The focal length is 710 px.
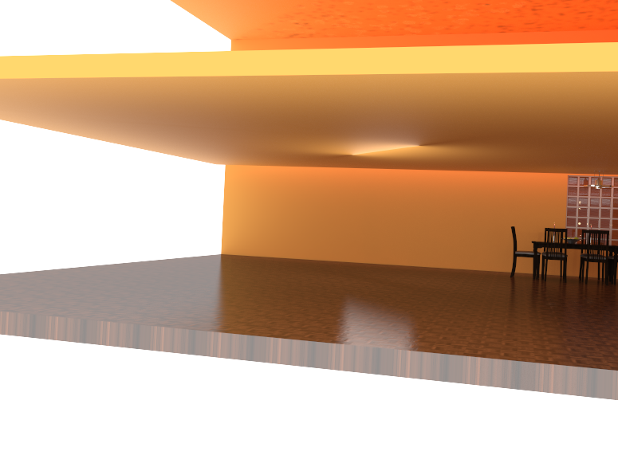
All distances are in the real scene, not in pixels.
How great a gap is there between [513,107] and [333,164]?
672cm

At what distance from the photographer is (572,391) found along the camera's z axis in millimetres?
4108

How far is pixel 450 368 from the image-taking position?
4.31 m

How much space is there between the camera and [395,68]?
4386 millimetres

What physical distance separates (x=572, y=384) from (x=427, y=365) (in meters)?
0.84

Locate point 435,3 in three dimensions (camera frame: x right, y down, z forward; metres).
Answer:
(1.96, -3.53, 10.82)

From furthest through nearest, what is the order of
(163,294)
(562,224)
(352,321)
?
(562,224) > (163,294) > (352,321)

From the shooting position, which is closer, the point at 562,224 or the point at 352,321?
the point at 352,321

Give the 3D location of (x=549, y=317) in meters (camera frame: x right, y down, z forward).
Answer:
(2.14, 0.77, 6.30)

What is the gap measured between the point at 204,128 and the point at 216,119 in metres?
0.87

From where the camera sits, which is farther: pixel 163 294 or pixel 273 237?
pixel 273 237

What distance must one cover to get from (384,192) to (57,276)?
258 inches

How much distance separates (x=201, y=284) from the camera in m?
7.78

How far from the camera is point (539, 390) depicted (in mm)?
4162

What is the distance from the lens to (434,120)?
632 centimetres

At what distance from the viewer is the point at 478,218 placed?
12435 millimetres

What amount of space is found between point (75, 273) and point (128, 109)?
2722 mm

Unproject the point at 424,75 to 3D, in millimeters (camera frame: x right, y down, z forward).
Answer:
(723, -977, 4386)

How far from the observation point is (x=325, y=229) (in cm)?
1322

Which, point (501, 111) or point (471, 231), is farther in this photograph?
point (471, 231)

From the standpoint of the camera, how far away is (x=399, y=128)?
698 centimetres

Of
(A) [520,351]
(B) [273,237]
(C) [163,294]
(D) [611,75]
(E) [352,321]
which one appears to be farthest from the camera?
(B) [273,237]

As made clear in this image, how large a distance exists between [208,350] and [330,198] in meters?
8.62
